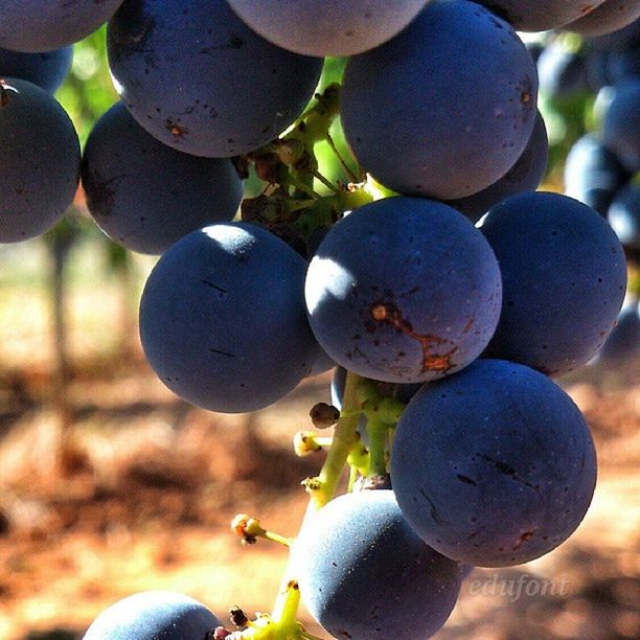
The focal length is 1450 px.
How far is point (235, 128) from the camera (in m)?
0.106
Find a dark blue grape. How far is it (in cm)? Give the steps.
Location: (494, 464)
Edges: (404, 414), (584, 515)
Span in pixels = √((584 - 404)² + (515 - 414)²) = 206 px
Real span ≈ 1.4 cm
Depth = focal length · real span / span in pixels = 1450 · 1.4 / 206 = 9.9 cm
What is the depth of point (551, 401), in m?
0.101
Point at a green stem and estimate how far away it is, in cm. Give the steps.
Location: (323, 486)
Edges: (277, 624), (359, 378)
Span in pixels = √((359 - 277)² + (624 - 378)²) = 259 px
Real span ≈ 2.0 cm
Depth = focal length · real span / span in pixels = 1450 · 2.0 / 259 = 11.2 cm
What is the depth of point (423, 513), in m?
0.101
